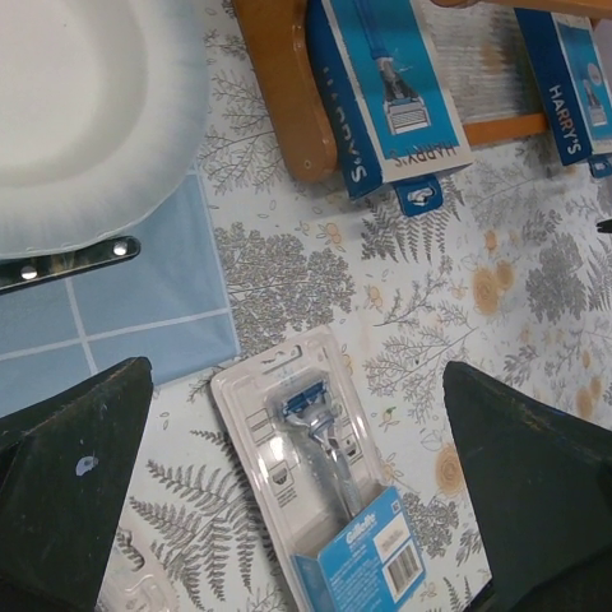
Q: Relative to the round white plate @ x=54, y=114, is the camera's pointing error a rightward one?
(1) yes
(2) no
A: 1
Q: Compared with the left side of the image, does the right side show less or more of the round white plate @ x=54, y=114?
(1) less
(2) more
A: 1
